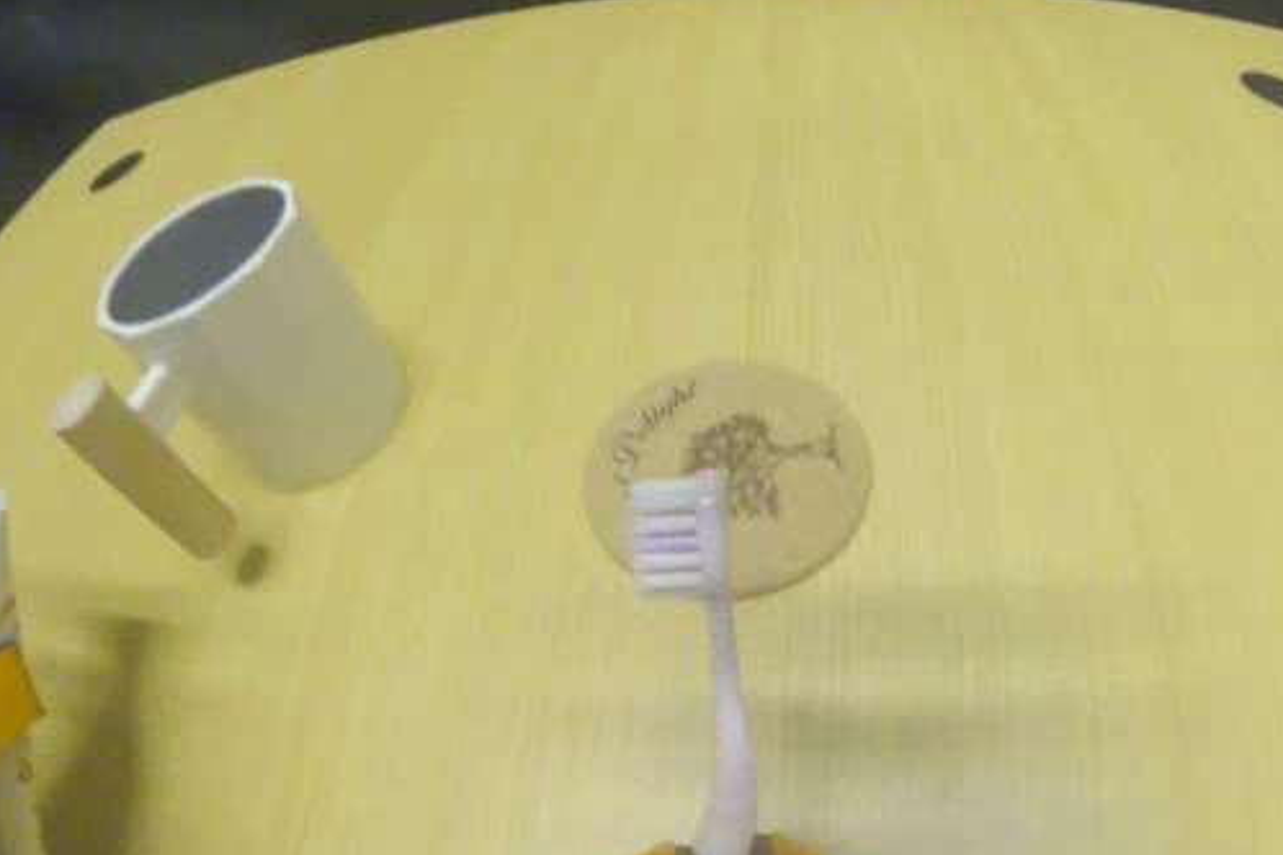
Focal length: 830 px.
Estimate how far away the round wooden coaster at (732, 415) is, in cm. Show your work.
Real size ≈ 8.9 cm
Edges: (595, 438), (864, 511)
Size in pixels = √((864 - 595)² + (511 - 438)²) = 279 px
Distance from the camera = focal length × real size / size in pixels = 830 × 8.9 / 279 = 26.5 cm
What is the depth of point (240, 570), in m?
0.26
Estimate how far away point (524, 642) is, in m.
0.23
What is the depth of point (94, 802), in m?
0.21
